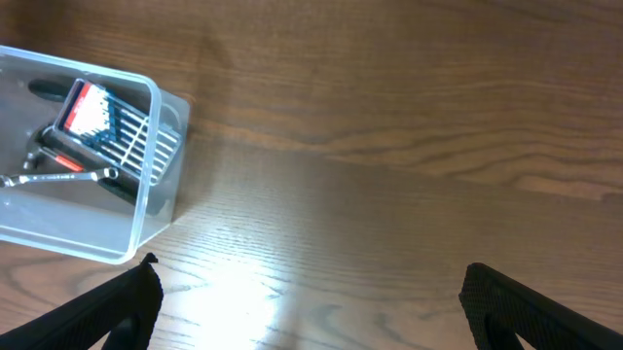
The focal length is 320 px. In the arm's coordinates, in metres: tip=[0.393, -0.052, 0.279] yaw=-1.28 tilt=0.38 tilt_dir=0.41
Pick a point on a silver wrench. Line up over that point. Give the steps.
Silver wrench: pixel (109, 173)
Where the gripper would land: (321, 189)
Error right in the picture ≈ -0.259 m
Error up in the picture ≈ 0.019 m
Picture right, in the arm's axes = (cos(yaw), sin(yaw)) = (cos(-1.28), sin(-1.28)) = (0.287, -0.958)
Picture up, in the arm's axes = (-sin(yaw), cos(yaw)) = (0.958, 0.287)
Move = error right × picture right + error up × picture up = -0.259 × (0.287, -0.958) + 0.019 × (0.958, 0.287) = (-0.056, 0.254) m
Target = tip + move = (0.393, -0.052) + (-0.056, 0.254) = (0.337, 0.202) m
Length of the move = √((-0.056)² + 0.254²) = 0.260 m
Lined up to begin with (within 0.02 m)? 0.260 ≥ 0.02, so no
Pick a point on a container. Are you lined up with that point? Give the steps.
Container: pixel (68, 218)
Where the gripper would land: (321, 189)
Error right in the picture ≈ -0.331 m
Error up in the picture ≈ -0.041 m
Picture right, in the arm's axes = (cos(yaw), sin(yaw)) = (cos(-1.28), sin(-1.28)) = (0.287, -0.958)
Picture up, in the arm's axes = (-sin(yaw), cos(yaw)) = (0.958, 0.287)
Move = error right × picture right + error up × picture up = -0.331 × (0.287, -0.958) + (-0.041) × (0.958, 0.287) = (-0.134, 0.305) m
Target = tip + move = (0.393, -0.052) + (-0.134, 0.305) = (0.259, 0.253) m
Length of the move = √((-0.134)² + 0.305²) = 0.333 m
Lined up (within 0.02 m)? 0.333 ≥ 0.02, so no
